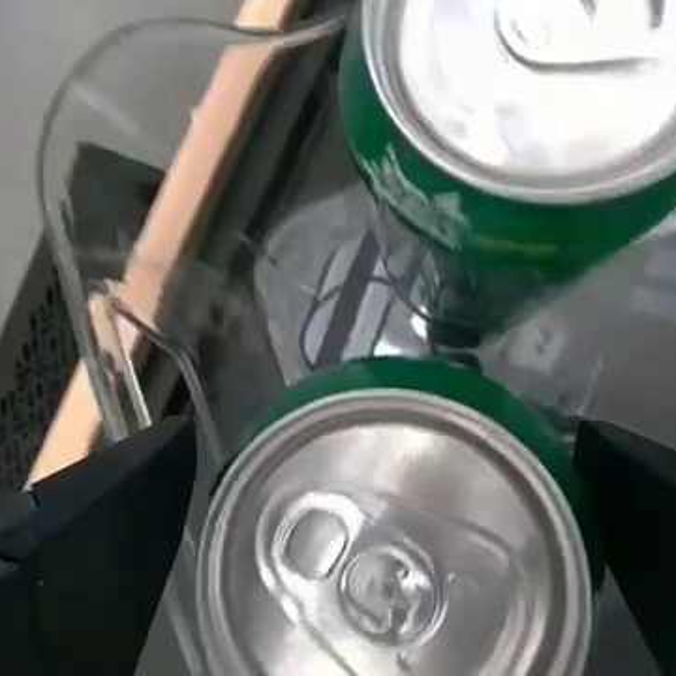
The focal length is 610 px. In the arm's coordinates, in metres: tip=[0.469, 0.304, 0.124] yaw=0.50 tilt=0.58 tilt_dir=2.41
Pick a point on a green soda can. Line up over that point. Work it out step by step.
Green soda can: pixel (384, 564)
Where the gripper would land: (390, 449)
Offset right in the picture ≈ 0.004 m
Offset up in the picture ≈ -0.014 m
Picture right, in the arm's axes = (cos(yaw), sin(yaw)) = (cos(0.50), sin(0.50)) = (0.878, 0.479)
Picture up, in the arm's axes = (-sin(yaw), cos(yaw)) = (-0.479, 0.878)
Move = offset right · picture right + offset up · picture up = 0.004 · (0.878, 0.479) + (-0.014) · (-0.479, 0.878) = (0.010, -0.010) m
Goal = tip + move = (0.469, 0.304) + (0.010, -0.010) = (0.479, 0.294) m
Distance to move = √(0.010² + (-0.010)²) = 0.014 m
Lined up before the move (within 0.02 m)? 0.014 < 0.02, so yes
